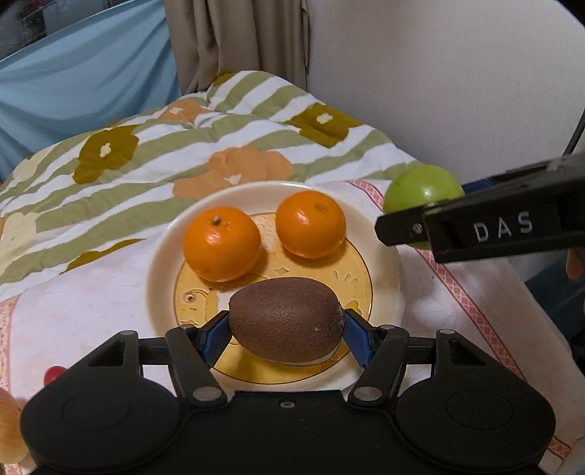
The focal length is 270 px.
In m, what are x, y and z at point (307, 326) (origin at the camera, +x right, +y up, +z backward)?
(0.009, -0.035, -0.127)

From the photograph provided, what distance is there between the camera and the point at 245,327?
0.437 feet

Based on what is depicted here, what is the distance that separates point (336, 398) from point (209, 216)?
0.551ft

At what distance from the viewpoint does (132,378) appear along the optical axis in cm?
6.1

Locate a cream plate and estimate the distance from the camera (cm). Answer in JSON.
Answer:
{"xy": [387, 256], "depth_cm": 20.5}

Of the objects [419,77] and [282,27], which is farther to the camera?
[282,27]

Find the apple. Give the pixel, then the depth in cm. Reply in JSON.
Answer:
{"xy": [421, 194], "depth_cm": 13.6}

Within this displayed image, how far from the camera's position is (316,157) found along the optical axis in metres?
0.647

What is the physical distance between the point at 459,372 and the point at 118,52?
1.474 meters

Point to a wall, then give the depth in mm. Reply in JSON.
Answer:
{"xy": [438, 73], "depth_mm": 597}

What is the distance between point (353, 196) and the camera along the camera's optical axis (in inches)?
11.54

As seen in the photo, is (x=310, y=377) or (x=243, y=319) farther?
(x=310, y=377)

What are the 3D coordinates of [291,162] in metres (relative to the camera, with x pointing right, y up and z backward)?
(0.008, 0.221, -0.631)

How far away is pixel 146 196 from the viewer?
1.841 ft

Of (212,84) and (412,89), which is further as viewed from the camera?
(212,84)

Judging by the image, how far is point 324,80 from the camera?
109.2 cm

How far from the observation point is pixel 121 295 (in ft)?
0.700

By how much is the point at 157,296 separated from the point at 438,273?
9.68 inches

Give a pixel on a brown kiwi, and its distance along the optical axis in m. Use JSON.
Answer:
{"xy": [287, 320], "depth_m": 0.128}

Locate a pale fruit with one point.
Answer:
[9,428]

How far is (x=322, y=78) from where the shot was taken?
1095 mm

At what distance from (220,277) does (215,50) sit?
106.5 cm
